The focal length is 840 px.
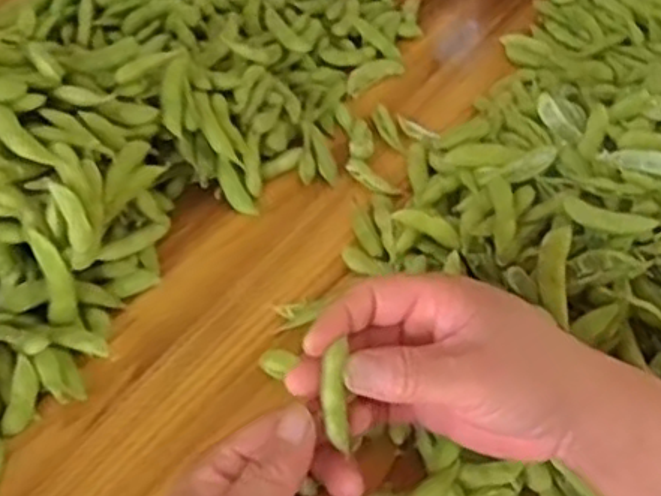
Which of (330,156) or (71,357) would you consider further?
(330,156)

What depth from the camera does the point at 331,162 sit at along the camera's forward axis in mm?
556

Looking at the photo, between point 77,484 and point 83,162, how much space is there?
0.525 feet

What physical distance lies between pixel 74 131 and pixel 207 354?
141mm

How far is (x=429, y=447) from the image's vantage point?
0.427 meters

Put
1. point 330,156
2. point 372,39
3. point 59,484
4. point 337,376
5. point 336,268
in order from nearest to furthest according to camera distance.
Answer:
point 337,376
point 59,484
point 336,268
point 330,156
point 372,39

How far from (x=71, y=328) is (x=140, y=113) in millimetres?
127

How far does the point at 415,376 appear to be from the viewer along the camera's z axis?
1.160ft

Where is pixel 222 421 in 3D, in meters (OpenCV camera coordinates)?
(-0.054, 0.089, 0.454)

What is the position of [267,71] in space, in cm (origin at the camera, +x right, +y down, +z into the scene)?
(-4.3, -12.1, 57.1)

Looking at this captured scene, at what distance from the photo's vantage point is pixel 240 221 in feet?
1.741

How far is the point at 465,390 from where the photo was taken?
35.1 cm

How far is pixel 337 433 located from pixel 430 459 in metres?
0.081

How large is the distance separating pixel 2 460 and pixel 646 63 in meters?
0.458

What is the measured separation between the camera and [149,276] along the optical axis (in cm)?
50.1

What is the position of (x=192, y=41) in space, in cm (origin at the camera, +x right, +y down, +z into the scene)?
(-9.4, -14.2, 57.8)

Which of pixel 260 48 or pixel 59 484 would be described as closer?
pixel 59 484

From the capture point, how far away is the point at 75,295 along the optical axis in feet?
1.567

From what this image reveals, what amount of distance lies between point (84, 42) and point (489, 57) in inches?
11.96

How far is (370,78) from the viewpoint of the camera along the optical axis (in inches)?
23.98

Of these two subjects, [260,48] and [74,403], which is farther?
[260,48]

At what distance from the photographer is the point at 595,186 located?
0.472m

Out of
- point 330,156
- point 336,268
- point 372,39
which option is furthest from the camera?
point 372,39
